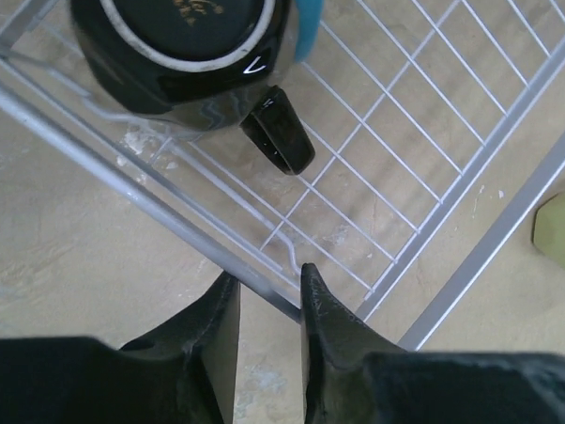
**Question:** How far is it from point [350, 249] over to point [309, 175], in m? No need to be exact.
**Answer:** 0.07

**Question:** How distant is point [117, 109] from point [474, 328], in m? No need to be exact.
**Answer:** 0.36

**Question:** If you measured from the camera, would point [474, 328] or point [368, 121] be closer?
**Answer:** point [368, 121]

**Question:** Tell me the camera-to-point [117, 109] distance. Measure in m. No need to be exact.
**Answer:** 0.24

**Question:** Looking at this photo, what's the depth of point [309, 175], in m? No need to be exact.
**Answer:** 0.28

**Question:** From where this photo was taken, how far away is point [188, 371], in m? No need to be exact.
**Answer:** 0.06

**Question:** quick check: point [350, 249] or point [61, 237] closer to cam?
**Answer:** point [61, 237]

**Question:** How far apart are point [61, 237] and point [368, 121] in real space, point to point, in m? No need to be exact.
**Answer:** 0.24

